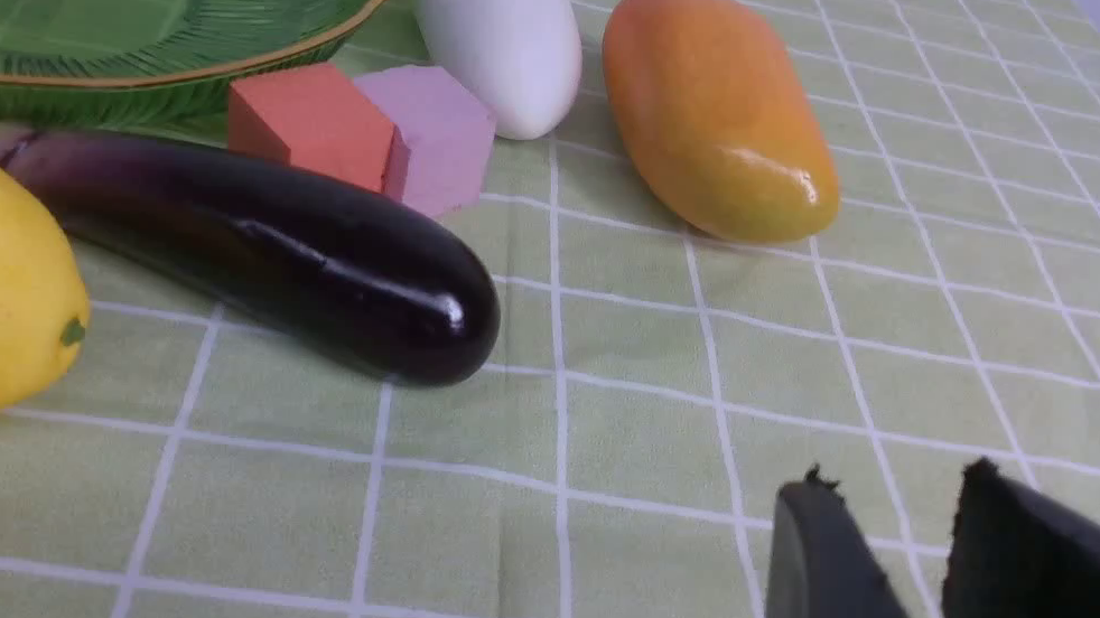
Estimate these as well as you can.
To grab the eggplant from the side while staying clear of the mango, approach from its right or left side, camera's view?
A: right
B: left
Answer: B: left
With image x growing to the right, if the target is the mango and the gripper is at the eggplant, is the error (target x minus gripper x) positive or negative?
A: negative
B: positive
Answer: B: positive
If pixel rows were numbered from the bottom of the photo upward, which of the eggplant or the mango would sit on a lower-numbered row?
A: the eggplant
B: the mango
Answer: A: the eggplant
